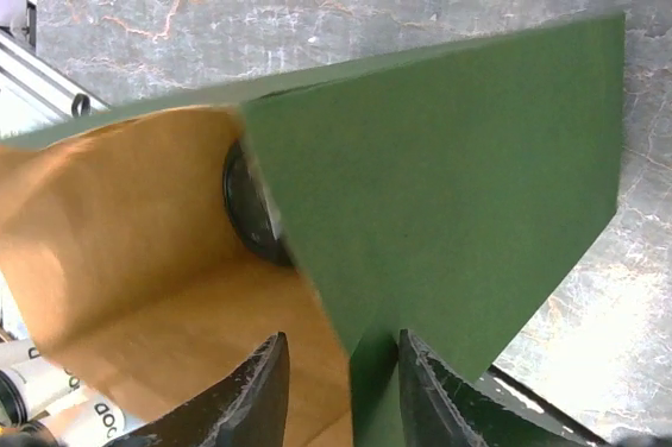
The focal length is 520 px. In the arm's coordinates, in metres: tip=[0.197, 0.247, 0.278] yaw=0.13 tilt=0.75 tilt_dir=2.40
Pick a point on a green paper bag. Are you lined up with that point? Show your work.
Green paper bag: at (433, 151)
Where the gripper would land if lowered vertically: (542, 203)
Gap right in the picture ~ 0.013 m, after correcting for the viewing angle (in raw pixels, the point is left of the landing spot)
Gap up in the picture ~ 0.053 m
Picture right, in the arm's axes = (cos(yaw), sin(yaw)) = (cos(0.13), sin(0.13)) = (0.992, 0.130)
Picture up, in the arm's axes = (-sin(yaw), cos(yaw)) = (-0.130, 0.992)
Move = gap right * picture right + gap up * picture up = 0.013 * (0.992, 0.130) + 0.053 * (-0.130, 0.992) = (0.006, 0.054) m
Goal = tip + move = (0.197, 0.247) + (0.006, 0.054) = (0.203, 0.301) m
Distance to move = sqrt(0.006**2 + 0.054**2) = 0.054 m
Lined up (within 0.02 m)? 0.054 >= 0.02, so no
